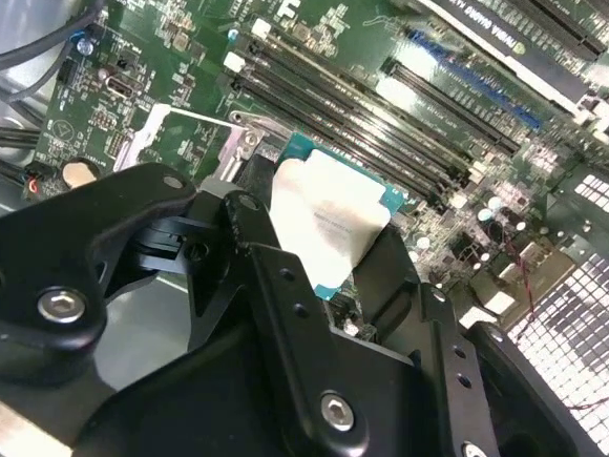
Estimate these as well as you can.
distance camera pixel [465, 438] 7.1 cm
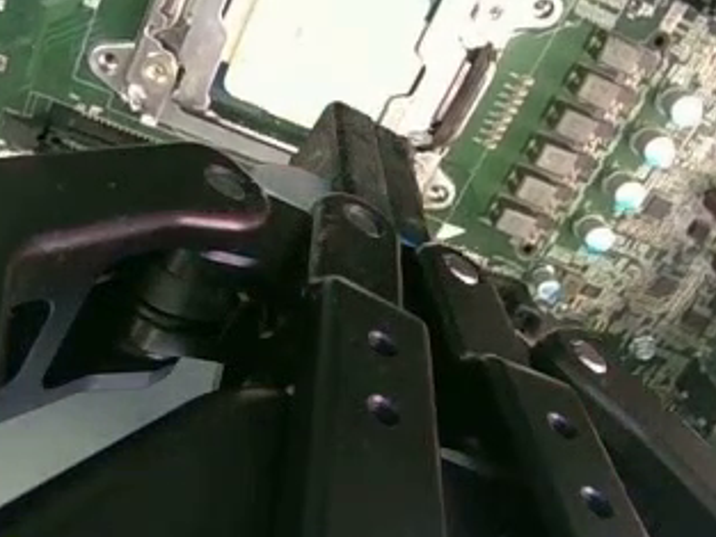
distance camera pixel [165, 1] 21.2 cm
